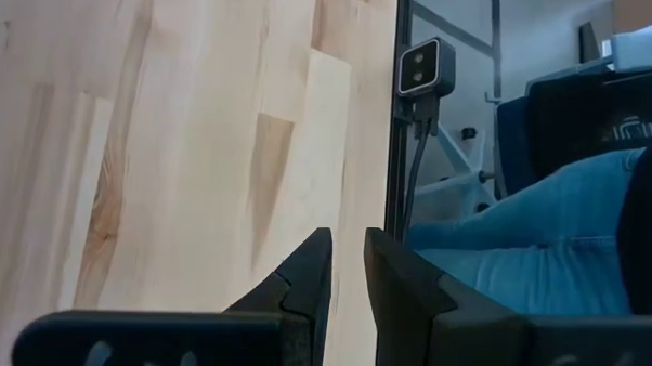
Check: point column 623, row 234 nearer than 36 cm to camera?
Nope

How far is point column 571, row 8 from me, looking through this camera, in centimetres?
In this image, the depth of point column 571, row 8 is roughly 269.4 cm.

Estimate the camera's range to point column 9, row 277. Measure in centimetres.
The depth of point column 9, row 277 is 18.0 cm.

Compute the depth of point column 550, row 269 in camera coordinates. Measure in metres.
Along the camera's viewing axis, point column 550, row 269 is 0.686 m out.

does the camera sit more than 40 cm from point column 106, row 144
Nope

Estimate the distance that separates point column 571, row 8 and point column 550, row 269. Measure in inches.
Taking depth into account, point column 571, row 8 and point column 550, row 269 are 114.2 in apart.

